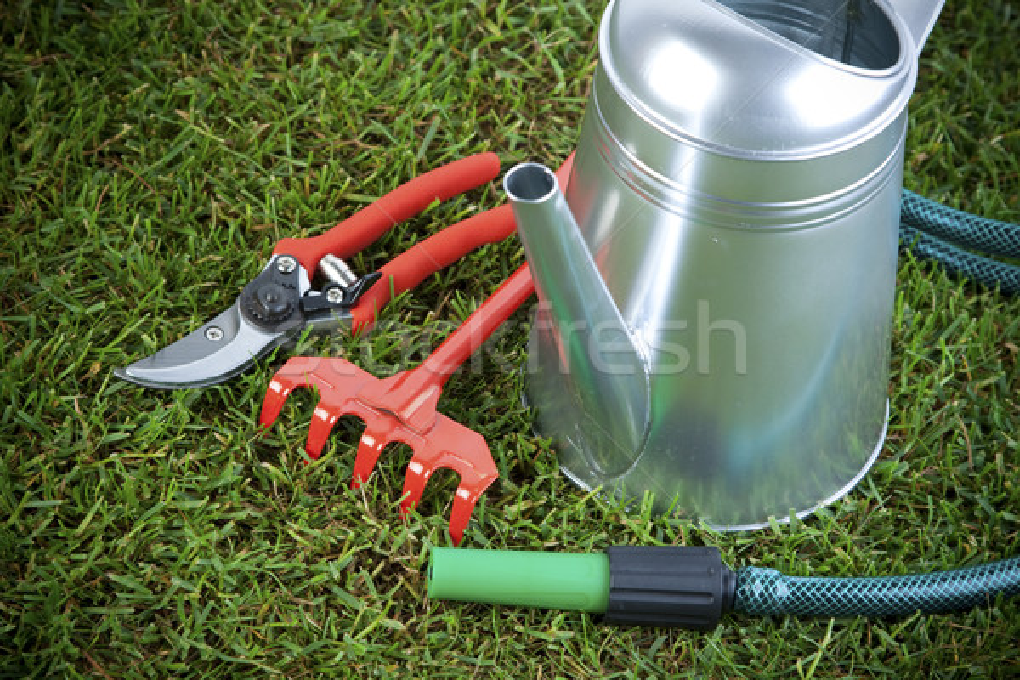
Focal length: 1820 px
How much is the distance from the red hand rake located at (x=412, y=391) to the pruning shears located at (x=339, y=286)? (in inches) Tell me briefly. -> Straight line: 2.8 in.
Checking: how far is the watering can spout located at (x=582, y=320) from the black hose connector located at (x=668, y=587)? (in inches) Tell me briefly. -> Approximately 4.8 in.
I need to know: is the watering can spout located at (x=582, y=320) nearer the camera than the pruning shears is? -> Yes
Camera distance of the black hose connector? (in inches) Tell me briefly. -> That's 30.0 in.
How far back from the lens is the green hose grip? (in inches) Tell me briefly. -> Close to 30.0 in.
